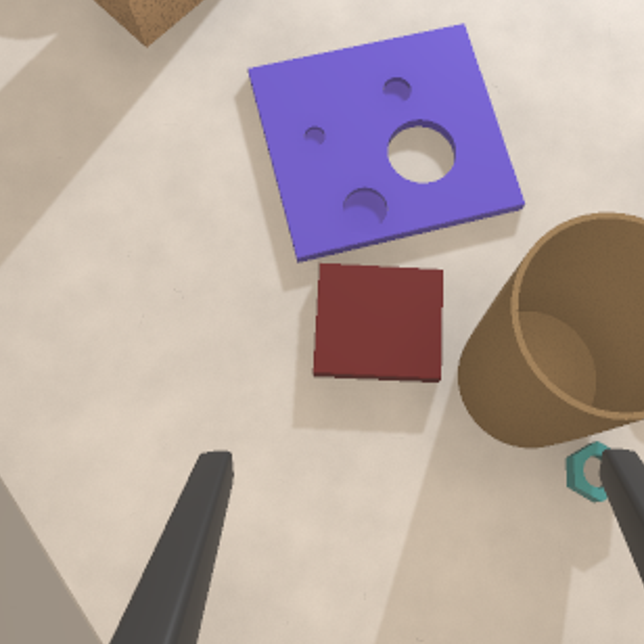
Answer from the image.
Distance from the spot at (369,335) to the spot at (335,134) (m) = 0.12 metres
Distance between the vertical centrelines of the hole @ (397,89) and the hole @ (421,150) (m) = 0.04 metres
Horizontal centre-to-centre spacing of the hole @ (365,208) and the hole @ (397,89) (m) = 0.07 metres
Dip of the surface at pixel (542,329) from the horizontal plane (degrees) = 0 deg
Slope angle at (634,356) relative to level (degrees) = 89 deg
